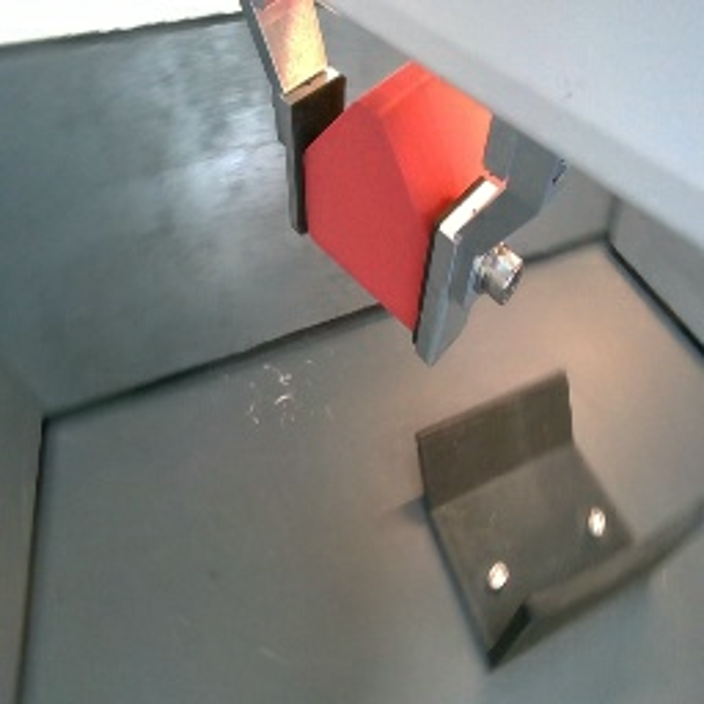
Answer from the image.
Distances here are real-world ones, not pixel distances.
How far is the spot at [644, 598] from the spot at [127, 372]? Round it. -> 38 cm
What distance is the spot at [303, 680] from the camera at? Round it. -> 24 cm
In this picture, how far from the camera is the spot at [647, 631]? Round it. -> 26 cm
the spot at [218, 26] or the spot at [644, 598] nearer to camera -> the spot at [644, 598]
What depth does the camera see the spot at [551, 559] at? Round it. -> 27 cm
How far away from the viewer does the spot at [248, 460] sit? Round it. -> 31 cm
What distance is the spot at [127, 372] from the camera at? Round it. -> 33 cm
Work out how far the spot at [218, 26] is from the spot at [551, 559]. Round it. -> 38 cm
